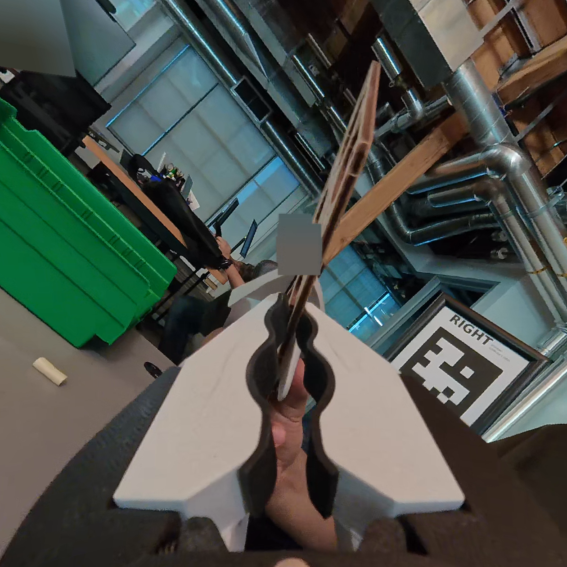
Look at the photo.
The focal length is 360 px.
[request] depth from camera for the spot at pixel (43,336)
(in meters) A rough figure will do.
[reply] 0.34
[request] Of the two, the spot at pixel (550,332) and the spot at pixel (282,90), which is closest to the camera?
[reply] spot at pixel (550,332)
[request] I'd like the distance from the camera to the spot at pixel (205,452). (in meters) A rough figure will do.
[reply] 0.07
